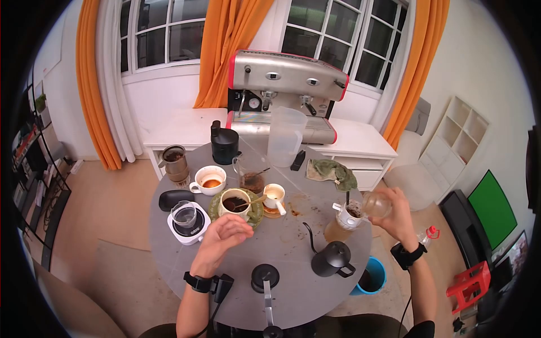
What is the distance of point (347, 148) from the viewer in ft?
3.568

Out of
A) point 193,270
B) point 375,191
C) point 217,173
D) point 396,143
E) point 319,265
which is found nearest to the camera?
point 193,270

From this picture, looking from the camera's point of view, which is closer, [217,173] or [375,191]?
[375,191]

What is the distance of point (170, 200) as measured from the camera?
0.468 m

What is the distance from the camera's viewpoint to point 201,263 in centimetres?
27.8

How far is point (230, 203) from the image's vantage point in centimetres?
50.3

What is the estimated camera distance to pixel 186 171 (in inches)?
20.73

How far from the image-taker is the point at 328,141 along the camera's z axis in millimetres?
960

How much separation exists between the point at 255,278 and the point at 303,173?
18.58 inches

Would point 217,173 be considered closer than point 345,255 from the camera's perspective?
No

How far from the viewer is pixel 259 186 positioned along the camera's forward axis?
0.574 metres

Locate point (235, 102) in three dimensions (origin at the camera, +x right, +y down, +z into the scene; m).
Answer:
(-0.229, -0.380, 0.900)

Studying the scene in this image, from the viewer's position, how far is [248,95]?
2.936 feet

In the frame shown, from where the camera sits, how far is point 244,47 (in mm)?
943

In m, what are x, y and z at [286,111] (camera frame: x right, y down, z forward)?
(0.037, -0.207, 0.585)

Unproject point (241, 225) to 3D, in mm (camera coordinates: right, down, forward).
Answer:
(-73, 116, 345)

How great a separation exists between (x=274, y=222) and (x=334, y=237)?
188 millimetres

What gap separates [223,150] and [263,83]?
0.403m

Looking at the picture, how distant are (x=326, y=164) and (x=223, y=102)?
94.0 cm

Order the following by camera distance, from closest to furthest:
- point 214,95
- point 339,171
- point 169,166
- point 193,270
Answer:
point 193,270, point 169,166, point 339,171, point 214,95

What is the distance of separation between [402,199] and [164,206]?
25.44 inches

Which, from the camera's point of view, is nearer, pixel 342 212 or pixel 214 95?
pixel 342 212

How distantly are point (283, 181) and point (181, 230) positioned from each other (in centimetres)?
39.4
